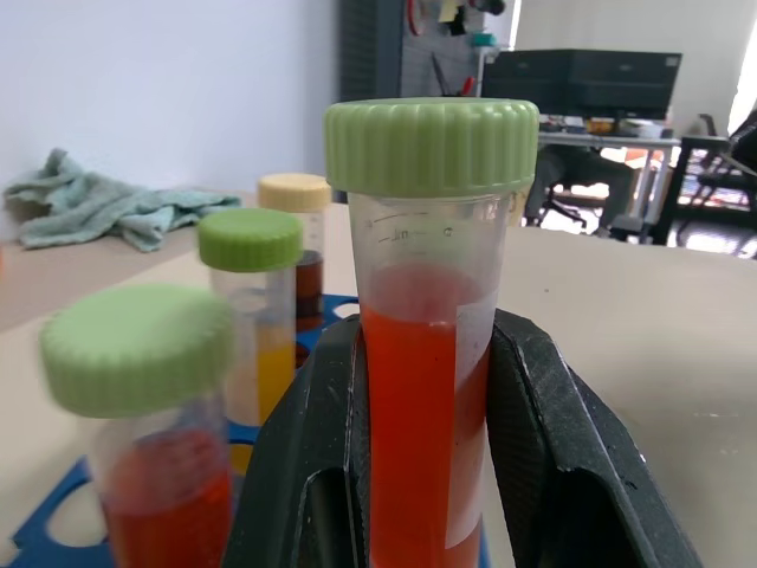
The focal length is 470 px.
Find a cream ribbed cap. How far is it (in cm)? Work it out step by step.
Position in the image: (285, 192)
Edge pixels: (258, 192), (330, 192)
Apparent size = 330 − 258 = 72 px
True size ≈ 3.3 cm
Distance from the camera = focal length × true size / apparent size = 470 × 3.3 / 72 = 21.5 cm
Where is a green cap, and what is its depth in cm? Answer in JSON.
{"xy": [135, 349], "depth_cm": 8.2}
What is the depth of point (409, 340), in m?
0.08
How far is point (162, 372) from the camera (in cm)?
8.2
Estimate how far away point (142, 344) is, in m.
0.08
